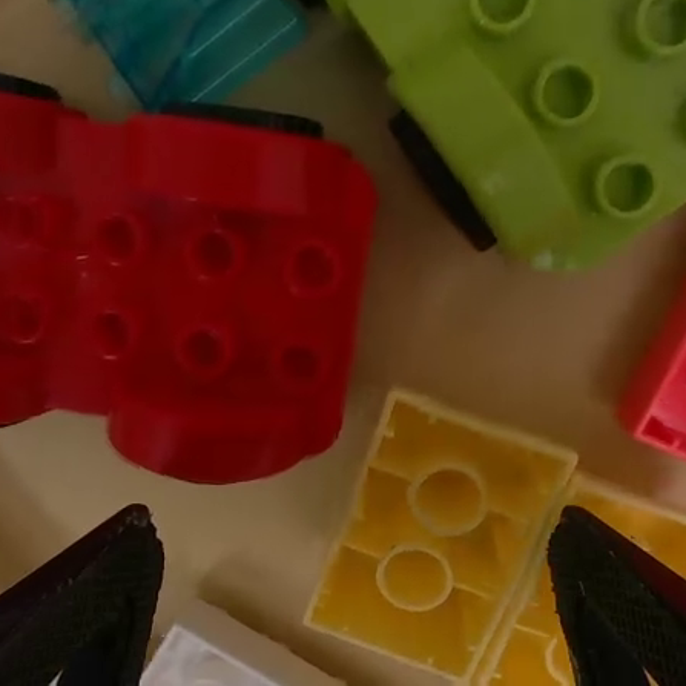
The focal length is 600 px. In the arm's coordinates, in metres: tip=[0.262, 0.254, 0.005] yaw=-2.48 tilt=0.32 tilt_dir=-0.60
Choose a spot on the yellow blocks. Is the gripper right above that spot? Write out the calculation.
Yellow blocks: pixel (436, 540)
Going straight down, the gripper lands at: (358, 507)
Error right in the image ~ 0.014 m
Error up in the image ~ -0.005 m
Image right, in the arm's axes = (cos(yaw), sin(yaw)) = (cos(-2.48), sin(-2.48)) = (-0.789, -0.614)
Image up, in the arm's axes = (-sin(yaw), cos(yaw)) = (0.614, -0.789)
Move = error right * image right + error up * image up = 0.014 * (-0.789, -0.614) + (-0.005) * (0.614, -0.789) = (-0.014, -0.005) m
Target = tip + move = (0.262, 0.254) + (-0.014, -0.005) = (0.248, 0.249) m
Length of the move = sqrt((-0.014)**2 + (-0.005)**2) = 0.015 m
Lined up (within 0.02 m)? 0.015 < 0.02, so yes
